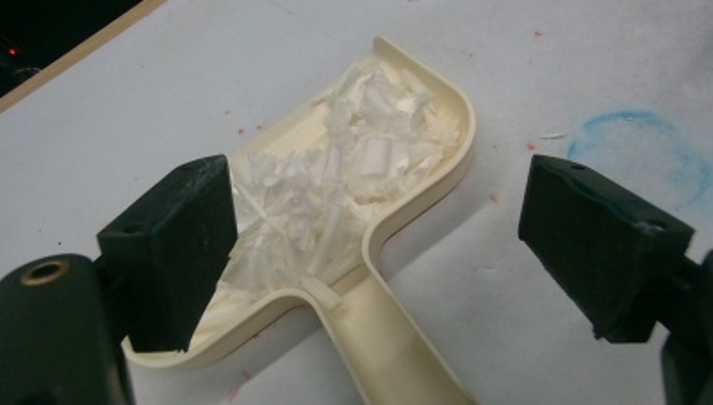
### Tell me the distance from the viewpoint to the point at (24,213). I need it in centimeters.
25.0 centimeters

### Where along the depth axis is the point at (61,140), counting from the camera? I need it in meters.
0.286 meters

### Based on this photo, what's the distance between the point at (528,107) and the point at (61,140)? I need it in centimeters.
31.7 centimeters

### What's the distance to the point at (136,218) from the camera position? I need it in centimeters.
7.2 centimeters

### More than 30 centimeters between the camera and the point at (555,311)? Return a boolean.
False

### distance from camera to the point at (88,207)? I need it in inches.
9.1 inches

